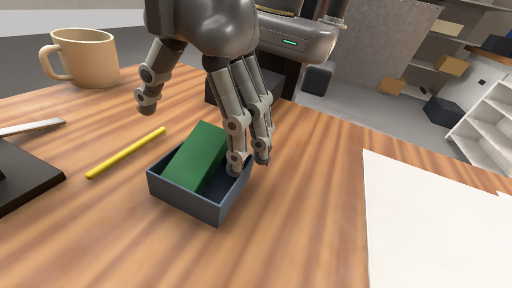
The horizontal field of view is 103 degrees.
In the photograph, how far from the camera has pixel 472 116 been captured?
7.125ft

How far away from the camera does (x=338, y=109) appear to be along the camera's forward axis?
2.496m

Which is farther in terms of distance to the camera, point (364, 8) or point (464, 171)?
point (364, 8)

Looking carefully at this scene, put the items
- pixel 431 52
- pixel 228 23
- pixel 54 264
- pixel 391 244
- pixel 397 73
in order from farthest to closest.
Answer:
1. pixel 431 52
2. pixel 397 73
3. pixel 391 244
4. pixel 54 264
5. pixel 228 23

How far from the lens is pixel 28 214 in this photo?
0.729 feet

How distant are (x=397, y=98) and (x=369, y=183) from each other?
3.662 metres

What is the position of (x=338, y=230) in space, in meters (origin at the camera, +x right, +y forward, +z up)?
(0.112, 0.280, -0.118)

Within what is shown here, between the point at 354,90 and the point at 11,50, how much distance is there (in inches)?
163.35

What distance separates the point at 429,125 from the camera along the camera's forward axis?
8.692ft

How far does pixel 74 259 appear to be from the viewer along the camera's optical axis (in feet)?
0.651

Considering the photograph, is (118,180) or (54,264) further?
(118,180)

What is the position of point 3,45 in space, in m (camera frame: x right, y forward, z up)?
(-2.621, 2.142, 1.023)

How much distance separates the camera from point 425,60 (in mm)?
3580

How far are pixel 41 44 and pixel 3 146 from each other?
3.162m

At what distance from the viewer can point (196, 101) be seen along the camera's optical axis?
481mm

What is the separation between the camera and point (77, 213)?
0.233m

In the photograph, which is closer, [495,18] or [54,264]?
[54,264]

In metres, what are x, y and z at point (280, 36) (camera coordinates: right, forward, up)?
(0.059, 0.493, 0.257)

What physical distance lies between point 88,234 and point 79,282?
0.047m

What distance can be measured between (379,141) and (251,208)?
38.5 centimetres

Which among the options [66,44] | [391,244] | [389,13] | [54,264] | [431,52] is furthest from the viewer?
[431,52]

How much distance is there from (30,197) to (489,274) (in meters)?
0.561

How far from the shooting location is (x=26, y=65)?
1917 mm
